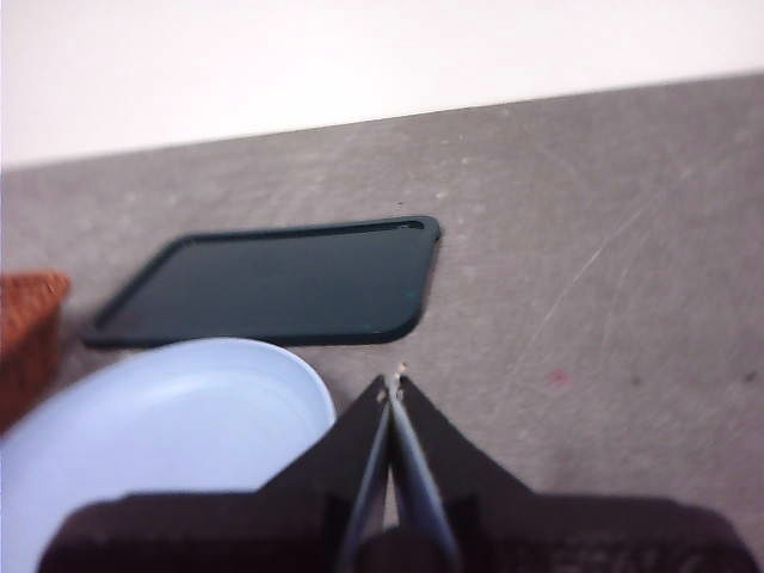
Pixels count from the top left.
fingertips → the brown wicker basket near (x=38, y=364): 0.336 m.
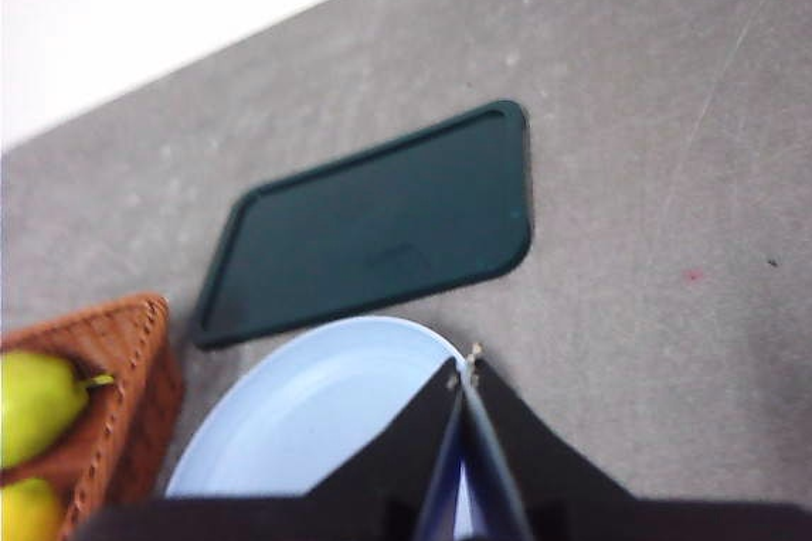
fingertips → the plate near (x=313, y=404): 0.290 m.
